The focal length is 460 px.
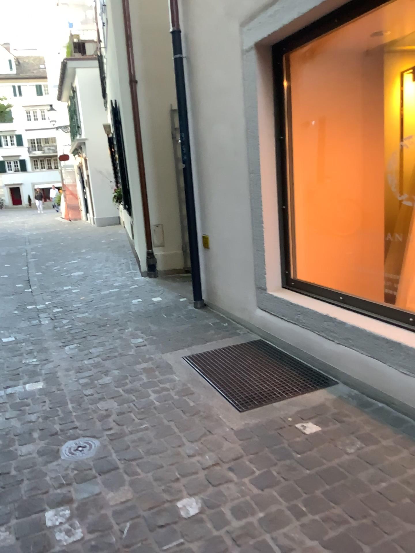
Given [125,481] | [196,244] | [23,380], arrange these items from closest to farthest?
[125,481]
[23,380]
[196,244]

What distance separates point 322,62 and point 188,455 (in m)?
2.70

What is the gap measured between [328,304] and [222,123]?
5.52 feet

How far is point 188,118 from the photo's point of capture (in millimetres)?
4164

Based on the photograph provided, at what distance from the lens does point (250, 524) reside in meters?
1.63

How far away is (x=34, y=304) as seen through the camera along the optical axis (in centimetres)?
499

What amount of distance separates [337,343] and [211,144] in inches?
79.6

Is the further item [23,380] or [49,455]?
[23,380]

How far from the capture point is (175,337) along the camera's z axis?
3.73 m

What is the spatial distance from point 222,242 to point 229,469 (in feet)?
7.39

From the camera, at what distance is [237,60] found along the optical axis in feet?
10.6

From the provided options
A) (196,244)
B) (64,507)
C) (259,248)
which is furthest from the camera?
(196,244)

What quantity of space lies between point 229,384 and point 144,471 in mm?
897

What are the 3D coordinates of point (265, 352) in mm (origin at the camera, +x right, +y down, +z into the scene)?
(423, 584, 3281)

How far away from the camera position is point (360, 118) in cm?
341

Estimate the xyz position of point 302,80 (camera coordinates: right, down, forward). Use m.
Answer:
(0.67, -1.32, 3.19)

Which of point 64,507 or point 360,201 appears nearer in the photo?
point 64,507

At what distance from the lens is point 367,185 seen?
3564mm

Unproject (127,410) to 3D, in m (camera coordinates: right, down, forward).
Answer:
(-0.44, 0.78, 2.55)

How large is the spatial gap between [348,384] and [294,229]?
4.04 feet

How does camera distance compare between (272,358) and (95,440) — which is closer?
(95,440)

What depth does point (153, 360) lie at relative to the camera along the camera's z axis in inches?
128

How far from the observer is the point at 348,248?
11.7ft
